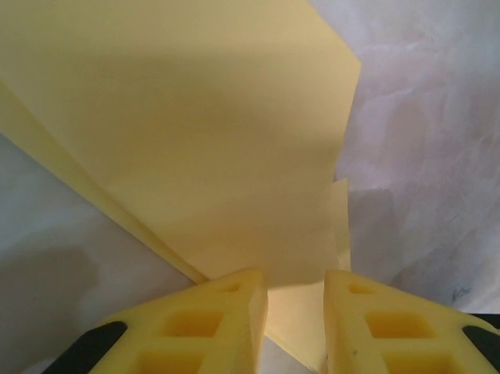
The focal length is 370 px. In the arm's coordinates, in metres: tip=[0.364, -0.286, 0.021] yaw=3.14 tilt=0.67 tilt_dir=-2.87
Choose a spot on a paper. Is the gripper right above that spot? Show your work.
Paper: at (172, 80)
Going straight down, the gripper lands at: (284, 277)
Error right in the picture: about -0.025 m
Error up in the picture: about 0.052 m
Picture right, in the arm's axes = (cos(yaw), sin(yaw)) = (cos(3.14), sin(3.14)) = (-1.000, 0.002)
Picture up, in the arm's axes = (-sin(yaw), cos(yaw)) = (-0.002, -1.000)
Move = error right * picture right + error up * picture up = -0.025 * (-1.000, 0.002) + 0.052 * (-0.002, -1.000) = (0.025, -0.052) m
Goal = tip + move = (0.364, -0.286) + (0.025, -0.052) = (0.389, -0.338) m
Length of the move = sqrt(0.025^2 + (-0.052)^2) = 0.058 m
Lined up (within 0.02 m)? 0.058 >= 0.02, so no
